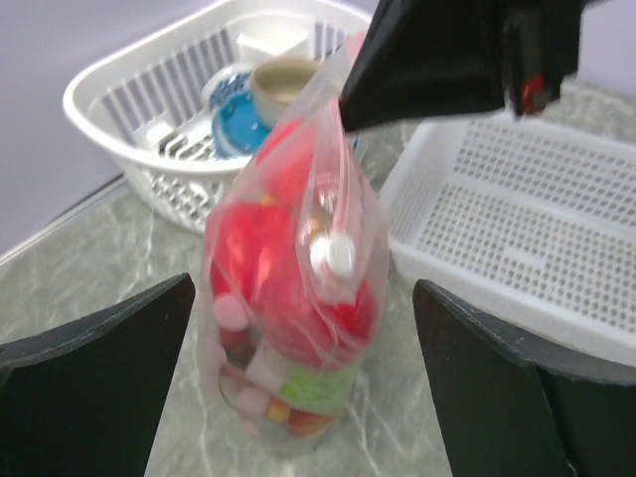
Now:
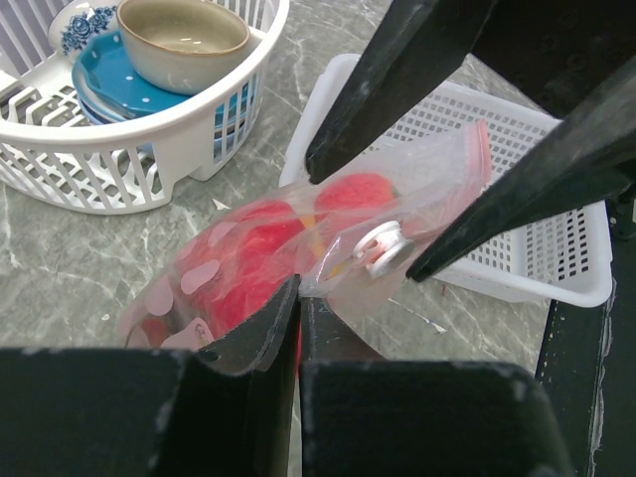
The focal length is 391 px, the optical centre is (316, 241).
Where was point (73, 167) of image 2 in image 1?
[202, 200]
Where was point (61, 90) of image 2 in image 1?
[203, 139]
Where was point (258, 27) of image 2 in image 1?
hidden
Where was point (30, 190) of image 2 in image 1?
[168, 216]
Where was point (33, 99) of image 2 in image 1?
[182, 145]
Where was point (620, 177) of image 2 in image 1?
moved
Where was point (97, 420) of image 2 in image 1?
on the gripper
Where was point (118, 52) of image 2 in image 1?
[248, 107]
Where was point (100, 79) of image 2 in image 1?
[232, 129]
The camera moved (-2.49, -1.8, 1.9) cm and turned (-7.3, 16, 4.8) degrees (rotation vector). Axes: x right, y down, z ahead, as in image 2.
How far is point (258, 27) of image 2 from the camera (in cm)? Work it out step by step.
Same point in image 1: hidden, so can't triangulate
Depth ≈ 53.0 cm
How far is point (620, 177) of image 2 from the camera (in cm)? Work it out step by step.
Same point in image 1: it moved, so can't triangulate
Depth ≈ 11.0 cm
